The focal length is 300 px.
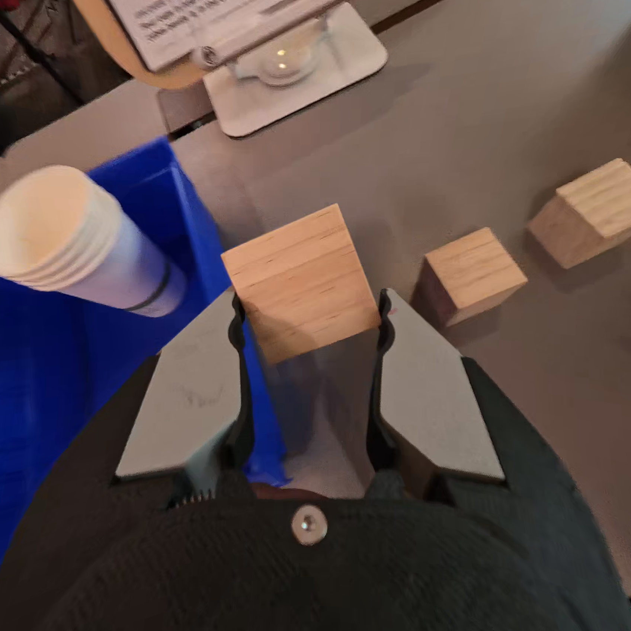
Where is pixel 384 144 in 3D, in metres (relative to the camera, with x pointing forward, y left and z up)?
(0.336, -0.077, 0.191)

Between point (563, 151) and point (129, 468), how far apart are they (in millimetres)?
406

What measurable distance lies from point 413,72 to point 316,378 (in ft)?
1.237

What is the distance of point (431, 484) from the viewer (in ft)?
0.208

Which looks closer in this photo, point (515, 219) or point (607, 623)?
point (607, 623)

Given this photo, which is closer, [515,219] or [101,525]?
[101,525]

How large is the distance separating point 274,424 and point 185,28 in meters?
0.344

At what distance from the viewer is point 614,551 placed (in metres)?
0.196

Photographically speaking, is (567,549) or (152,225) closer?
(567,549)

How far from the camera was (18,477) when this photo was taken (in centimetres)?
23.1

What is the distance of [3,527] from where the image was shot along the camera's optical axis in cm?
21.2

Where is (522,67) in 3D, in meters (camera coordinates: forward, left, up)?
(0.330, -0.225, 0.271)

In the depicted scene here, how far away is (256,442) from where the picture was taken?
0.196 m

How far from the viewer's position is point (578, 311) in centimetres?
24.5

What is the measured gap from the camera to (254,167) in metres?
0.364

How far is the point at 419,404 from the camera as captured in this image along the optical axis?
0.250 feet

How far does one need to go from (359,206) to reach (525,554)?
309 mm
